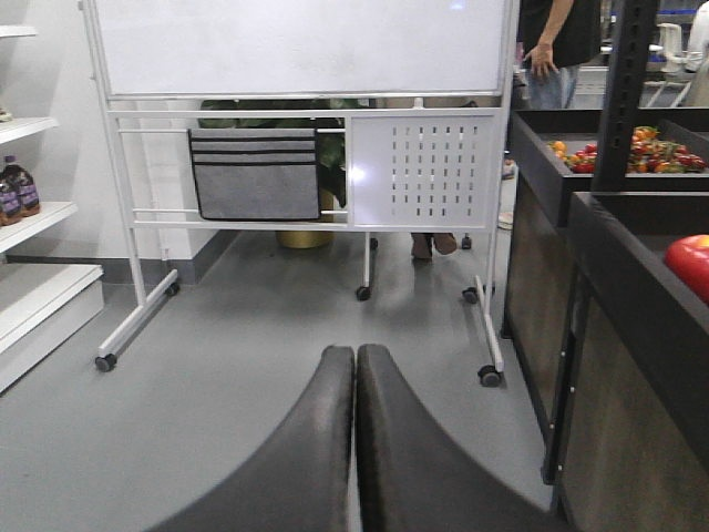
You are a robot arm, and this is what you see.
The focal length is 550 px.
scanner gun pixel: No scanner gun visible
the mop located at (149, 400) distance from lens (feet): Mop not visible
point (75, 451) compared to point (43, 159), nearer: point (75, 451)
